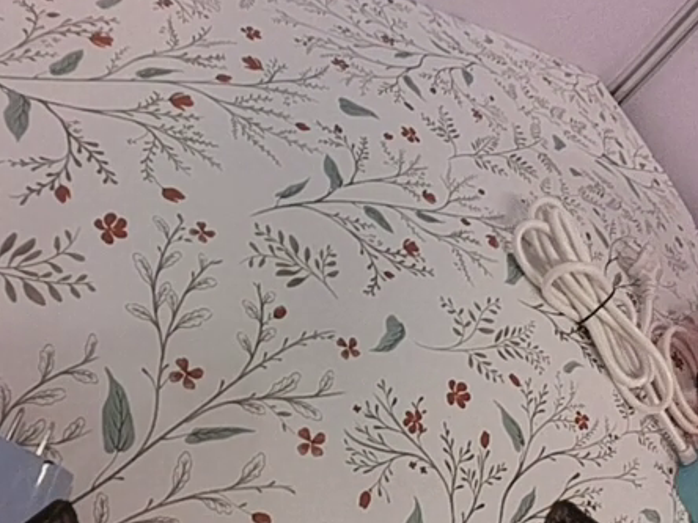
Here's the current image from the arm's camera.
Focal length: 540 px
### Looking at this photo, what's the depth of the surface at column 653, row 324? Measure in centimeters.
42.7 cm

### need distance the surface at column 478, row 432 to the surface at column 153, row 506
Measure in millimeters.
172 mm

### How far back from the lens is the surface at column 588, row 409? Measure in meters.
0.327 m

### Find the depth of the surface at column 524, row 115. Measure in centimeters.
51.8 cm

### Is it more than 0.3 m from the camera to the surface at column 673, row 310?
yes

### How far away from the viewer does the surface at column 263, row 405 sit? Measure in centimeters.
22.6 cm

